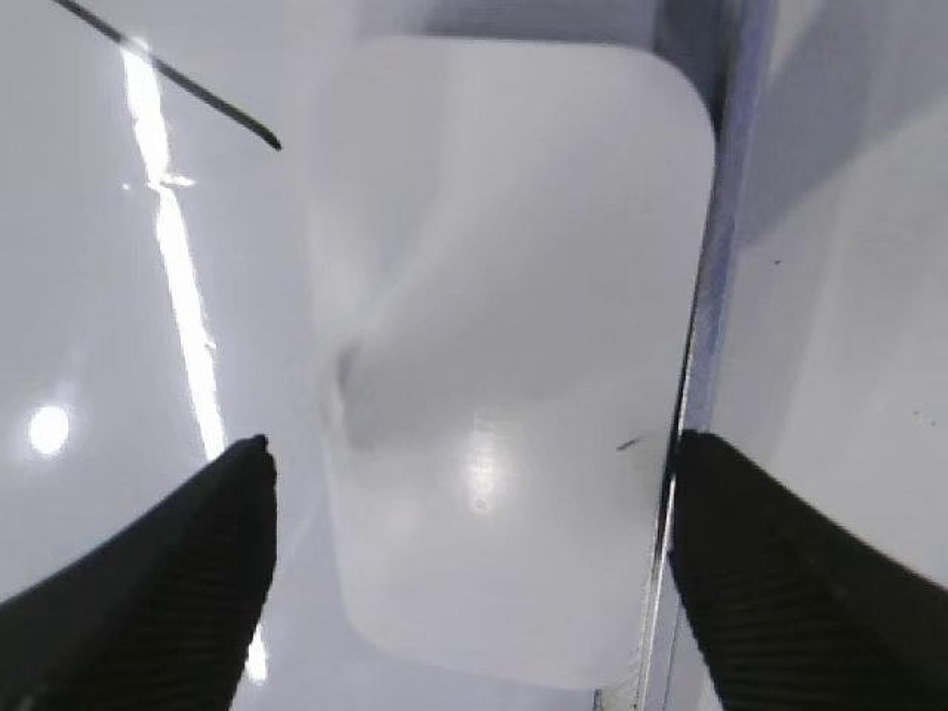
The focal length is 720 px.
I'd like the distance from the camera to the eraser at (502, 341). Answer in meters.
0.118 meters
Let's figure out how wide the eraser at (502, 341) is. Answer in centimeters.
6.1 centimeters
